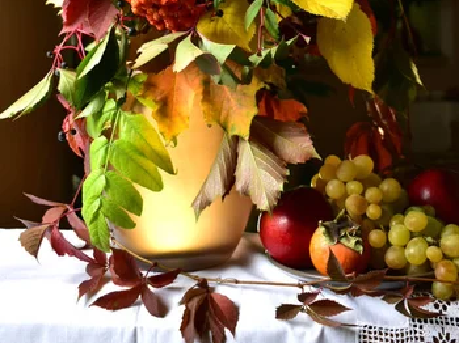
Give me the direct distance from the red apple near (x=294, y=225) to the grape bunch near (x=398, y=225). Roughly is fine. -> 0.1 metres
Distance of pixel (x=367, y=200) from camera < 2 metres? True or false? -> true
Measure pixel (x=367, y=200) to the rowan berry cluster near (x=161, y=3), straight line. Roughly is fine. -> 0.3 metres
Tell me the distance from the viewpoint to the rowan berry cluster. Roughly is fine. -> 1.1 metres
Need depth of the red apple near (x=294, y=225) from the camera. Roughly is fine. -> 1.2 metres
